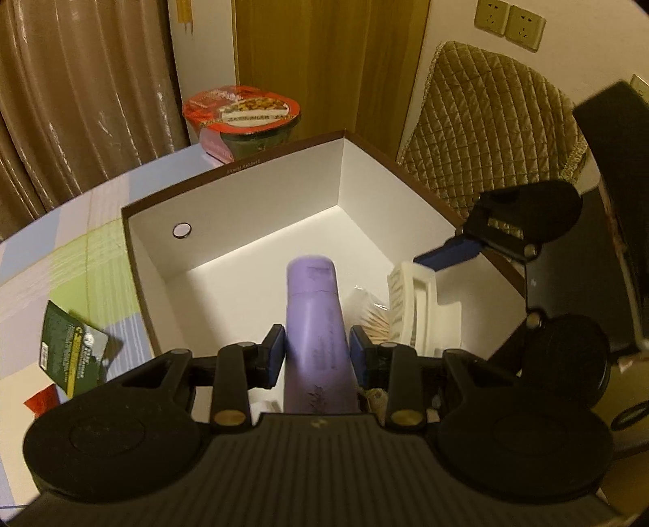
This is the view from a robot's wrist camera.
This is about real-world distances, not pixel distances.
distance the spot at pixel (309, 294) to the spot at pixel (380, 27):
698 mm
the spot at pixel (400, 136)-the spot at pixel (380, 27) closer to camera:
the spot at pixel (380, 27)
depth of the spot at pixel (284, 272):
337 mm
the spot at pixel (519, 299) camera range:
203 mm
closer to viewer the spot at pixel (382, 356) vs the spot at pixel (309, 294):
the spot at pixel (382, 356)
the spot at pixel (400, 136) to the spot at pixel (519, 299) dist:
796 mm
